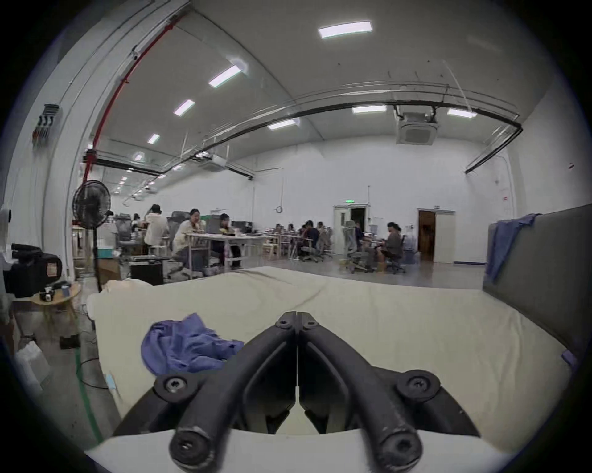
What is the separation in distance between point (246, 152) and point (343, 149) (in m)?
5.378

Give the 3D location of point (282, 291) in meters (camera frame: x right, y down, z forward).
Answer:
(-0.078, 0.316, 0.977)

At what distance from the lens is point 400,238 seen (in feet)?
12.519

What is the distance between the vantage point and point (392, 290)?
3.306 ft

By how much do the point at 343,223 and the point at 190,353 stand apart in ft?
23.754

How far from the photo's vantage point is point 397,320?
0.610m

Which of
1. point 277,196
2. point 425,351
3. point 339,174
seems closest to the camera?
point 425,351

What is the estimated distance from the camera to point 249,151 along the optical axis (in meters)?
8.870

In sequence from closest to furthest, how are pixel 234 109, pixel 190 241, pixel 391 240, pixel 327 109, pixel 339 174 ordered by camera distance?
pixel 190 241 < pixel 327 109 < pixel 391 240 < pixel 234 109 < pixel 339 174

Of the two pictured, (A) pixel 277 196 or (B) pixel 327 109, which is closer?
(B) pixel 327 109

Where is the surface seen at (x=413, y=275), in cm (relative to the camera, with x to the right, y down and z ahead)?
(292.0, 96.7, 368.0)

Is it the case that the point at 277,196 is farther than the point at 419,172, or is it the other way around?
the point at 277,196

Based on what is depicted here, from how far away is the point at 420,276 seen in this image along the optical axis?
350.6 centimetres

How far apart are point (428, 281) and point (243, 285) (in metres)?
3.905

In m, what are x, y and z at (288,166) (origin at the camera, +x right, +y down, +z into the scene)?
(-0.373, -3.526, 8.338)

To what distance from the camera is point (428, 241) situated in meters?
5.598

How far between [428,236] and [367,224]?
8.414 feet

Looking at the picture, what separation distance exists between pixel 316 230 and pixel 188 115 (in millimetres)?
6680

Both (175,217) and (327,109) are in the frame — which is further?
(327,109)

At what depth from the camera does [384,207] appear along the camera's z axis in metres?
6.376

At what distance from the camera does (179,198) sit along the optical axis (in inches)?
355.28

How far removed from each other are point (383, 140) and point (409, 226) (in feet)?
12.706

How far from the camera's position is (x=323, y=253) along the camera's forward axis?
17.893 ft
